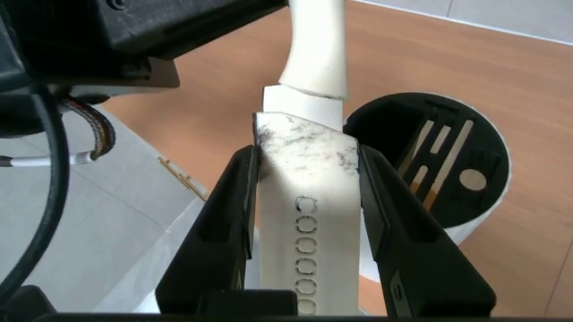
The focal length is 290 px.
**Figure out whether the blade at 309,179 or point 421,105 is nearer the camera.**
I'd say the blade at 309,179.

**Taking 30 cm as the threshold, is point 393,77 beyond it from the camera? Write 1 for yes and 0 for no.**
1

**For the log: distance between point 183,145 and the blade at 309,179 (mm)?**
roughly 555 mm

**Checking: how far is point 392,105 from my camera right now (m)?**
Depth: 0.291 m.

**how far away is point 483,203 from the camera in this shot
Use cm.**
Point 483,203 sits about 23.5 cm away.

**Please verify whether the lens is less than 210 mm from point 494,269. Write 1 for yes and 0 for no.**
0

